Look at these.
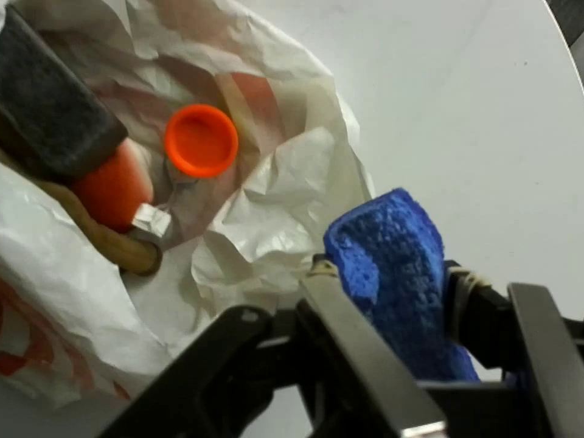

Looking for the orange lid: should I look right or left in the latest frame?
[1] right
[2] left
[2] left
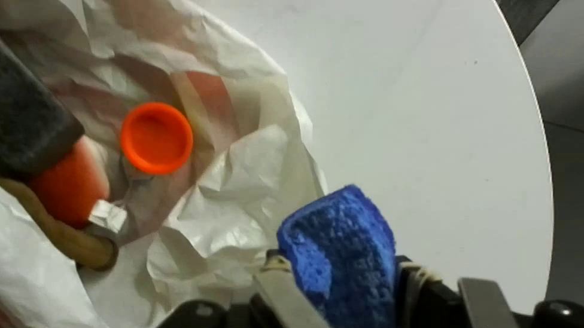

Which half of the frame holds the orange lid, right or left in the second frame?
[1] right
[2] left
[2] left
